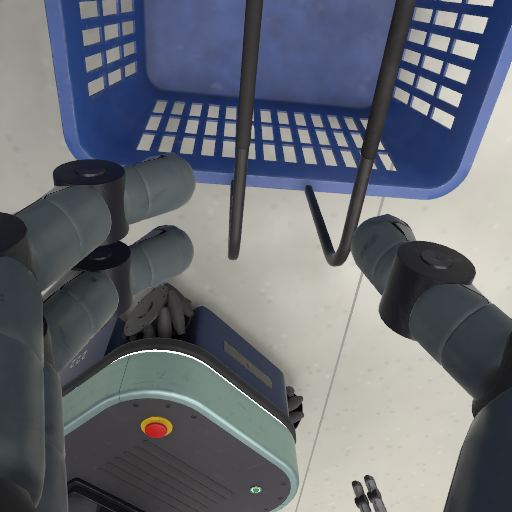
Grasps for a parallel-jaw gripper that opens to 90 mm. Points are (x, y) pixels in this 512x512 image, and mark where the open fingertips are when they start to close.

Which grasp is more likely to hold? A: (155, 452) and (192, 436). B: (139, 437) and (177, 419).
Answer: B

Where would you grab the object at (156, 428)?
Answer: [[134, 415], [176, 436]]

